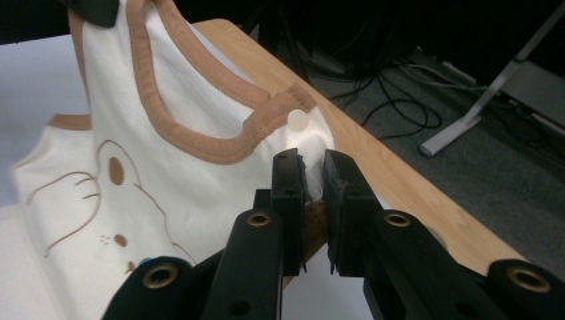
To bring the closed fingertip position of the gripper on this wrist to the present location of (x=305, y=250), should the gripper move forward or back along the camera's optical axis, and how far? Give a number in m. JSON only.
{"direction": "back", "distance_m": 0.029}

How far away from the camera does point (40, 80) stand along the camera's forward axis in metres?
0.37

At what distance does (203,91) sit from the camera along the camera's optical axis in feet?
0.47

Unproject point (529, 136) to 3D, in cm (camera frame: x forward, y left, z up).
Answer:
(157.5, -135.7, 12.6)

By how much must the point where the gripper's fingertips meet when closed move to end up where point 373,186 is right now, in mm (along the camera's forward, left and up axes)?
(261, -109, -27)

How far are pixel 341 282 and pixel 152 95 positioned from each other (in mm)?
219

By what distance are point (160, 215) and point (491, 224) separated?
136.7 cm

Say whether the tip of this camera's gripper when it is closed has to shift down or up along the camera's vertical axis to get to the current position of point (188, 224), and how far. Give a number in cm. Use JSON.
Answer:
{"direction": "down", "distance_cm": 3.2}

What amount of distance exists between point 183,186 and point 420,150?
140.3 centimetres

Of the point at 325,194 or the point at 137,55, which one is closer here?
the point at 325,194

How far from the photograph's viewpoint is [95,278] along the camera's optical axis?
9.05 inches

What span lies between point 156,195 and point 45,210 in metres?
0.15

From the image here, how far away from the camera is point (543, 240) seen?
3.776 feet

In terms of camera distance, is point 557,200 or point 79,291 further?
point 557,200

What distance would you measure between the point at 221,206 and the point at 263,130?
0.06m

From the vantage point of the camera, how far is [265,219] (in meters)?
0.07

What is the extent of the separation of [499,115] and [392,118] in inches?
27.64

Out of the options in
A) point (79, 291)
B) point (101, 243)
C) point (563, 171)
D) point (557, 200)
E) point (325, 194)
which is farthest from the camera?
point (563, 171)

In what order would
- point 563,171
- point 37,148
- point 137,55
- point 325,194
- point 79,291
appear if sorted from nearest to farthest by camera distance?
point 325,194 < point 137,55 < point 79,291 < point 37,148 < point 563,171

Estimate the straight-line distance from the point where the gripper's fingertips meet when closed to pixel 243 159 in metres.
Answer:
0.03

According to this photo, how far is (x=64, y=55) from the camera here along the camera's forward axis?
40.8 cm

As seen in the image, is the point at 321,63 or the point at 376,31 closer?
the point at 376,31

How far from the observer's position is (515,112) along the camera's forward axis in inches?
66.46

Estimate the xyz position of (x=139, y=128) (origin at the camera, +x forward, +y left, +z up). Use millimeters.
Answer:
(169, 83, 18)

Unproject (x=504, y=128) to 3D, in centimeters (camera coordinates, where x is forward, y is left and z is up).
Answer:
(158.9, -122.9, 17.1)

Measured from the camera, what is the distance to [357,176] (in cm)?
8.5

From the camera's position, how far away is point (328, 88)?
1.58 meters
